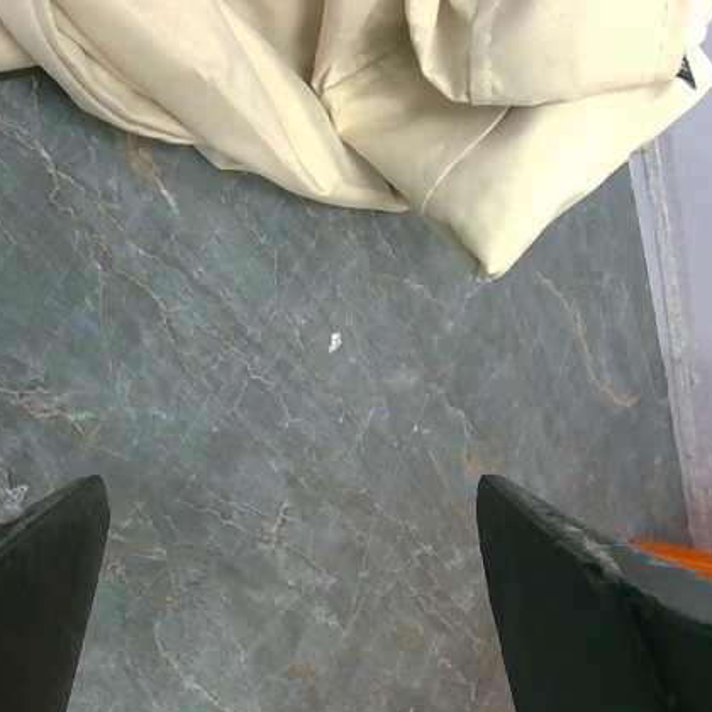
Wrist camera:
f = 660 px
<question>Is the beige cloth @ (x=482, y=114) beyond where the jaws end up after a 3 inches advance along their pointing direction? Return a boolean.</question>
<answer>True</answer>
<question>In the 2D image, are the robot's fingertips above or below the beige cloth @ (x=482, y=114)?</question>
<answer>In the 2D image, the robot's fingertips are below the beige cloth @ (x=482, y=114).</answer>
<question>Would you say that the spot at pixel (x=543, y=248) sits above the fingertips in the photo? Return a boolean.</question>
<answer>True.</answer>
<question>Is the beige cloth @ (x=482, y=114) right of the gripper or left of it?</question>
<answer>I'd say right.</answer>
